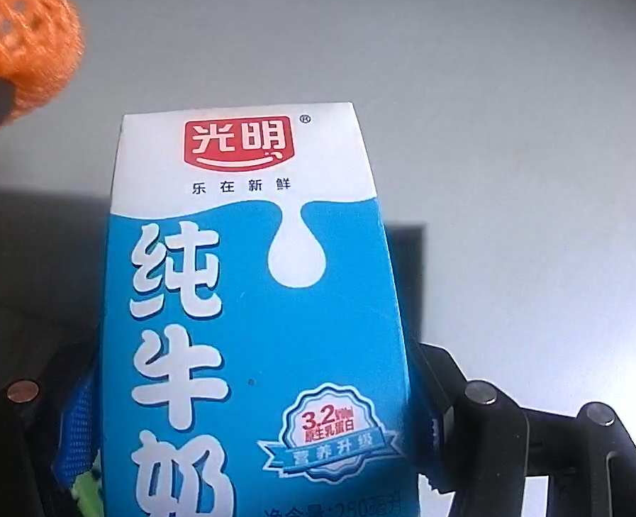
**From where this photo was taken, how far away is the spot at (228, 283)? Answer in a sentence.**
From where the picture was taken, the spot at (228, 283) is about 88 mm away.

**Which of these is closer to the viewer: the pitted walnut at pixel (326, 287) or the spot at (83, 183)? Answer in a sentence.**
This photo doesn't show any pitted walnut.

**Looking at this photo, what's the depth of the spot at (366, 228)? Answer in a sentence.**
The distance between the camera and the spot at (366, 228) comes out to 97 mm.

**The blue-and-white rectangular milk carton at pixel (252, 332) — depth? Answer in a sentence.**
The distance between the lens and the blue-and-white rectangular milk carton at pixel (252, 332) is 85 mm.

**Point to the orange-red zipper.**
I don't see any orange-red zipper in this image.

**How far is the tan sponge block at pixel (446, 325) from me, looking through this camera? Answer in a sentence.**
I can't tell, because I don't see any tan sponge block.

